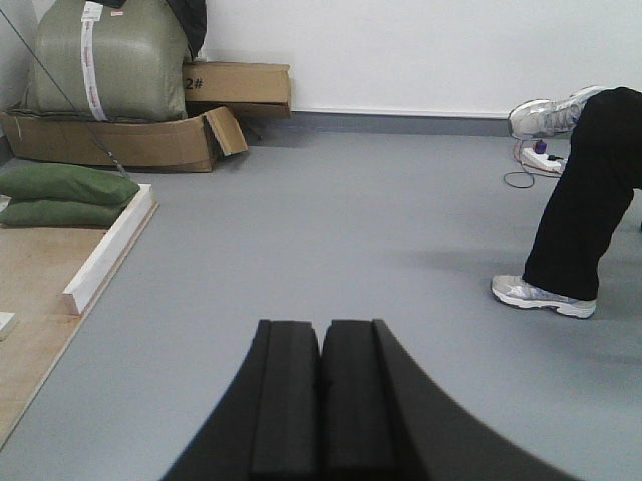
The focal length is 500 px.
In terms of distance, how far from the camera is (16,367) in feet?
4.13

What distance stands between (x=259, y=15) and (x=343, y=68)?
1.580 ft

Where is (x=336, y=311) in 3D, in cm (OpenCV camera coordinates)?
(5.0, 25.3, 147.4)

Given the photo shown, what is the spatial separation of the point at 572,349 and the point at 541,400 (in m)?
0.23

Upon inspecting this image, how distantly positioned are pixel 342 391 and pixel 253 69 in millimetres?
2384

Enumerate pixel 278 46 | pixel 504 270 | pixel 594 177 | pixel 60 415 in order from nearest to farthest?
1. pixel 60 415
2. pixel 594 177
3. pixel 504 270
4. pixel 278 46

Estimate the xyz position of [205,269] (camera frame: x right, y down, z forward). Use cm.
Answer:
(-37.8, 14.3, 164.7)

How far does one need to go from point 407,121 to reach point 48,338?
1.98m

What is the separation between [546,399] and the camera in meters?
1.22

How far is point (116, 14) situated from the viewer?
6.770 ft

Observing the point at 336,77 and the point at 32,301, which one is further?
the point at 336,77

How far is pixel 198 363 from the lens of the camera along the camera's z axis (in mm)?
1298

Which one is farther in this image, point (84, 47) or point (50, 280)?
point (84, 47)

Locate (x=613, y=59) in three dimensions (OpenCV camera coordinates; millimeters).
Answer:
(1416, -805, 2411)

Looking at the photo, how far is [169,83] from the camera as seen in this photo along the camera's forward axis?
6.833 feet

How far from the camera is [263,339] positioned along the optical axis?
0.392ft

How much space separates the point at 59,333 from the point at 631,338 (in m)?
1.58

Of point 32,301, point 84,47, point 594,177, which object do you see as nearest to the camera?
point 594,177

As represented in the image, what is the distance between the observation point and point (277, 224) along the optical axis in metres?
1.89

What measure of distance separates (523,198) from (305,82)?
122.7 cm

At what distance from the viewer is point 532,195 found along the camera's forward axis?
212.4cm

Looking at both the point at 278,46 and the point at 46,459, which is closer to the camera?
the point at 46,459

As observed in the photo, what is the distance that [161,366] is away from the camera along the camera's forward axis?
1.29 metres
